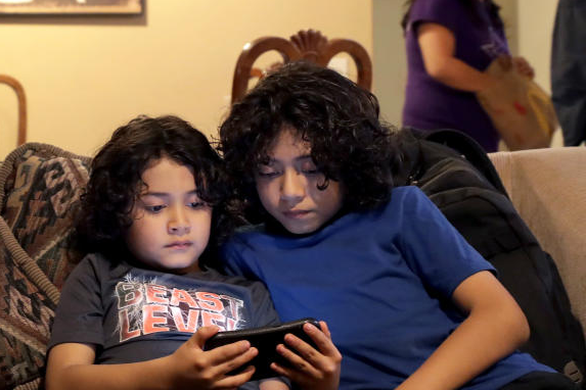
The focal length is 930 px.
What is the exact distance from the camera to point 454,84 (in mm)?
2975

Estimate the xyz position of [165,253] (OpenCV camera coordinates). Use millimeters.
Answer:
(-186, 85, 1355)

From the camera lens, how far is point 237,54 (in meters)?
4.00

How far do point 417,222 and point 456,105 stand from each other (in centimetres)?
173

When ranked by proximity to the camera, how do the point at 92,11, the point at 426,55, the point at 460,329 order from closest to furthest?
the point at 460,329 < the point at 426,55 < the point at 92,11

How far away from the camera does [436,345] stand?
1313mm

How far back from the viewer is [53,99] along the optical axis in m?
3.93

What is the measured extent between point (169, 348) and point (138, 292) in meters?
0.11

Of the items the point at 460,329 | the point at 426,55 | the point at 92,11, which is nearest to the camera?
the point at 460,329

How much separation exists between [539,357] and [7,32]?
9.98ft

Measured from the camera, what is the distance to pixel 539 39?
523cm

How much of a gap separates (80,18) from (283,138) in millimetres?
2755

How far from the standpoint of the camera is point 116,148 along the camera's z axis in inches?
55.2

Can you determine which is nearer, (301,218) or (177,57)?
(301,218)

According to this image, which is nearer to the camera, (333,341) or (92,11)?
(333,341)

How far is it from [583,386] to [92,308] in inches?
30.9

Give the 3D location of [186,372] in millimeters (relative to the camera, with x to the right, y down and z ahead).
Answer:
(-130, 216, 1146)

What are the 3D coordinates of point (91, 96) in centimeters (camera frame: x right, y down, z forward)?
(-86, -42, 394)

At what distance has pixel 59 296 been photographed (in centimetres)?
143

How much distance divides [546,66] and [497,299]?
419cm

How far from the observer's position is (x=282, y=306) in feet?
4.48

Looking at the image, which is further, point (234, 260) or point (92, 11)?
point (92, 11)

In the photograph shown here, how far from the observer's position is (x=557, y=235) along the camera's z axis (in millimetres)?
1651
